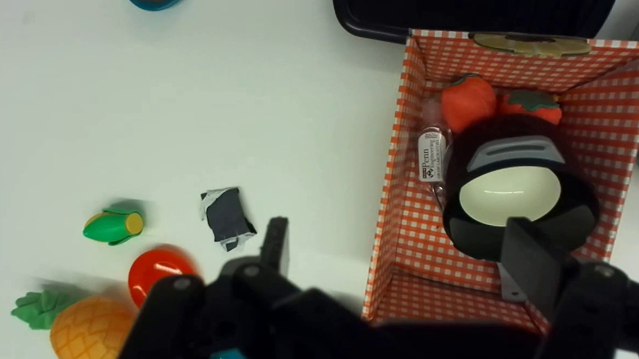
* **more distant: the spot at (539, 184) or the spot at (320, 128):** spot at (320, 128)
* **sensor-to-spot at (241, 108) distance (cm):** 47
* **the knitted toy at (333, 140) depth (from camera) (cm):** not found
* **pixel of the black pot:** (519, 186)
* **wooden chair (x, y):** no wooden chair in this image
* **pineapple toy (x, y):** (94, 333)
